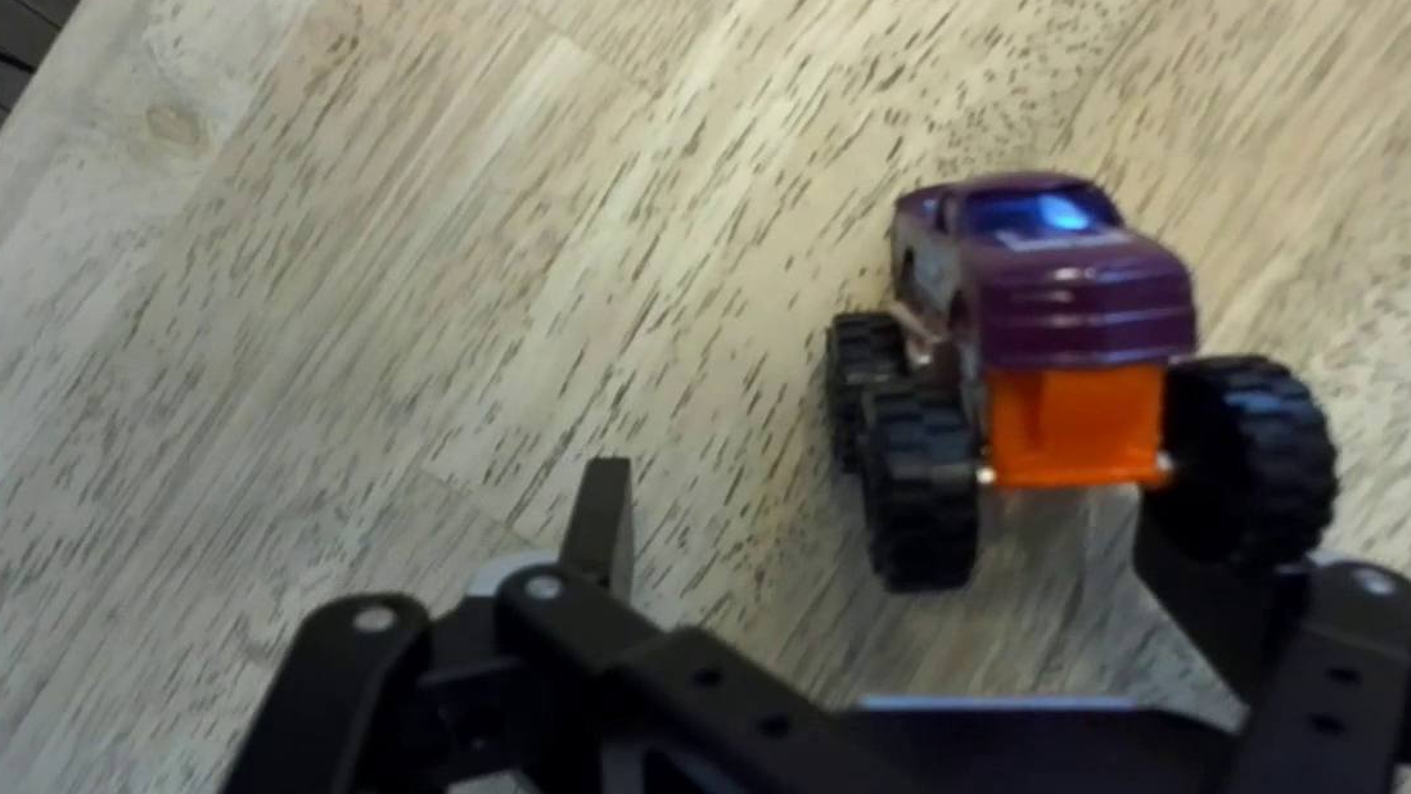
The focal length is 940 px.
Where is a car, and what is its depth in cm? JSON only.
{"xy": [1050, 361], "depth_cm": 11.7}
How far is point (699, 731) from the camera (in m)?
0.084
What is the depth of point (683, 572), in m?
0.175
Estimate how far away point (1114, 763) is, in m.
0.088
